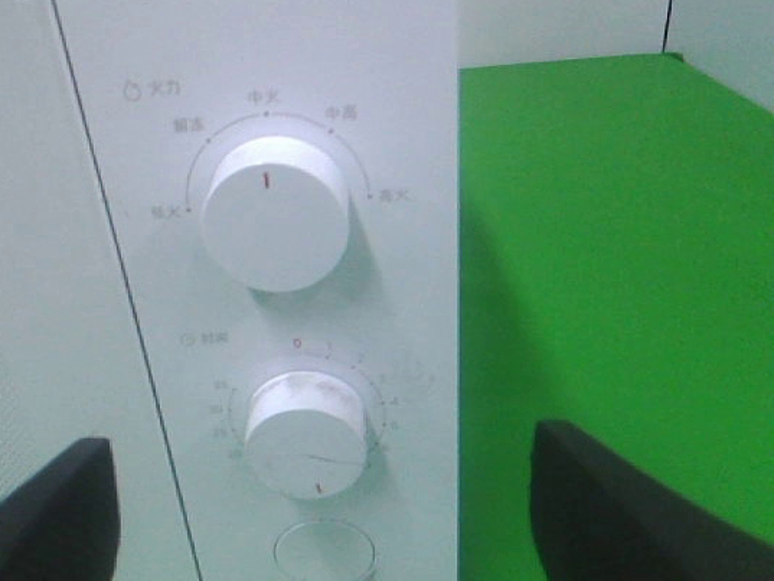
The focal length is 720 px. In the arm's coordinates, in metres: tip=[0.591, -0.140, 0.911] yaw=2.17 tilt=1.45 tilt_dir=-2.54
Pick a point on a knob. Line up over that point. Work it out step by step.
Knob: at (276, 203)
Going straight down, the gripper lands: below the picture
Gap right in the picture: about -0.012 m
Gap up in the picture: about 0.078 m
Picture right, in the arm's axes = (cos(yaw), sin(yaw)) = (cos(2.17), sin(2.17)) = (-0.564, 0.826)
Picture up, in the arm's axes = (-sin(yaw), cos(yaw)) = (-0.826, -0.564)
Move = gap right * picture right + gap up * picture up = -0.012 * (-0.564, 0.826) + 0.078 * (-0.826, -0.564) = (-0.058, -0.054) m
Target = tip + move = (0.591, -0.140) + (-0.058, -0.054) = (0.533, -0.194) m
Length of the move = sqrt((-0.058)^2 + (-0.054)^2) = 0.079 m
Lined up before moving (within 0.02 m)? 0.079 >= 0.02, so no
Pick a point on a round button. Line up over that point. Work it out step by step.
Round button: at (327, 554)
Going straight down, the gripper lands: below the picture
Gap right in the picture: about 0.001 m
Gap up in the picture: about 0.097 m
Picture right, in the arm's axes = (cos(yaw), sin(yaw)) = (cos(2.17), sin(2.17)) = (-0.564, 0.826)
Picture up, in the arm's axes = (-sin(yaw), cos(yaw)) = (-0.826, -0.564)
Move = gap right * picture right + gap up * picture up = 0.001 * (-0.564, 0.826) + 0.097 * (-0.826, -0.564) = (-0.081, -0.054) m
Target = tip + move = (0.591, -0.140) + (-0.081, -0.054) = (0.510, -0.194) m
Length of the move = sqrt((-0.081)^2 + (-0.054)^2) = 0.097 m
Lined up before moving (within 0.02 m)? 0.097 >= 0.02, so no
